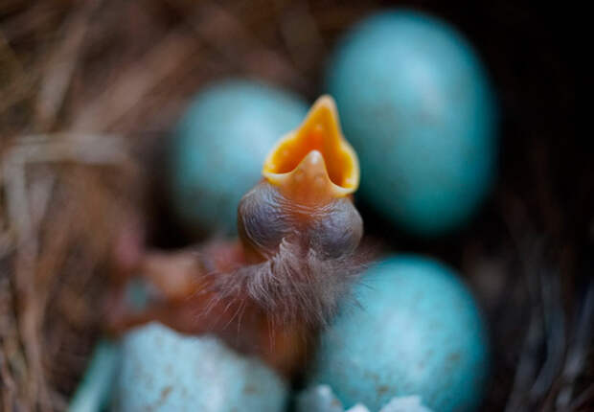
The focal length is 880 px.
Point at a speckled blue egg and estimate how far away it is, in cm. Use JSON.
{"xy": [417, 118], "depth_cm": 10.6}
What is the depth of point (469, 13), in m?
0.122
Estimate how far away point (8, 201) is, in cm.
10.8
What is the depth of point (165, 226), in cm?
12.0
